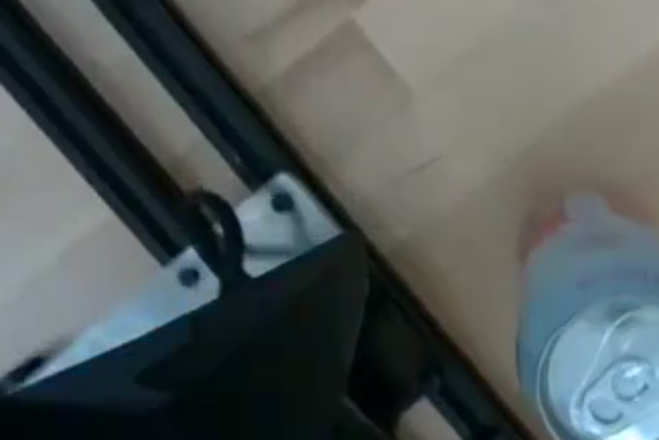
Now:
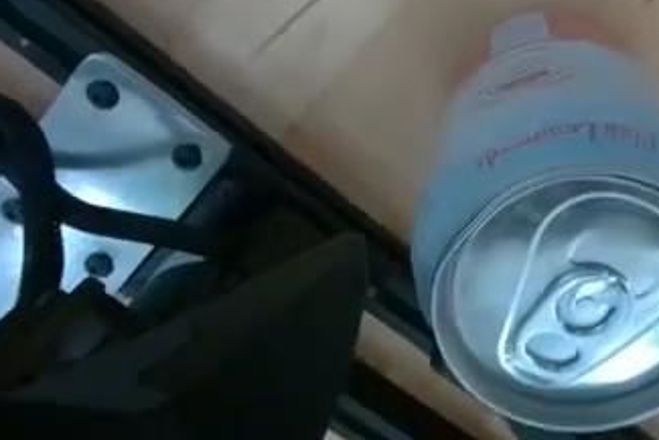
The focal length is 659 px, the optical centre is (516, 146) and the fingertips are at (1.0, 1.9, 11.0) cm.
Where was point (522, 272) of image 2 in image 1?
[594, 357]
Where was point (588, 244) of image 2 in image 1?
[635, 344]
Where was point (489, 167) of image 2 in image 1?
[579, 288]
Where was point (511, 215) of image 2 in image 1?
[592, 320]
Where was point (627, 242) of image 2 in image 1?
out of view
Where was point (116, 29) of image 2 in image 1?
[298, 160]
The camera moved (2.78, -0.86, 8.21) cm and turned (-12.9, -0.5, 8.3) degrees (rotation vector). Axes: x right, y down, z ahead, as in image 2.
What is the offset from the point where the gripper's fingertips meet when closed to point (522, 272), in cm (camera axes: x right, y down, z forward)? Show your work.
In image 1: (594, 357)
Lens distortion: small
Without the rotation = (594, 357) rotated by (12.9, 0.5, -8.3) degrees = (614, 190)
Shift in x = 614 - 522 = 92 px
Pixels from centre = 614 - 516 = 98 px
Depth = (focal length * move right - pixels from centre * move ahead) / shift = (659 * 2.78 - 98 * 8.21) / 92 = (1832.02 - 804.58) / 92 = 1027.44 / 92 = 11.2 cm
Right of the camera = (x - centre x) * depth / focal length = (522 - 516) * 11.2 / 659 = 0.1 cm
Down from the camera = (y - centre y) * depth / focal length = (272 - 146) * 11.2 / 659 = 2.1 cm
Offset = (right, down, depth) - fingertips = (0.1, 2.1, 11.2) - (1.0, 1.9, 11.0) = (-0.9, 0.2, 0.2) cm
Between the fingers? yes
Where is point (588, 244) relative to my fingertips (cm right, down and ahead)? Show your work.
In image 1: (635, 344)
Lens distortion: small
Without the rotation = (635, 344) rotated by (12.9, 0.5, -8.3) degrees = (652, 172)
Shift in y = 172 - 244 = -72 px
Pixels from centre = 172 - 146 = 26 px
Depth = (focal length * move down - pixels from centre * move ahead) / shift = (659 * (-0.86) - 26 * 8.21) / (-72) = (-566.74 - 213.46) / (-72) = -780.2 / (-72) = 10.8 cm
Right of the camera = (x - centre x) * depth / focal length = (588 - 516) * 10.8 / 659 = 1.2 cm
Down from the camera = (y - centre y) * depth / focal length = (244 - 146) * 10.8 / 659 = 1.6 cm
Offset = (right, down, depth) - fingertips = (1.2, 1.6, 10.8) - (1.0, 1.9, 11.0) = (0.2, -0.3, -0.2) cm
Between the fingers? yes
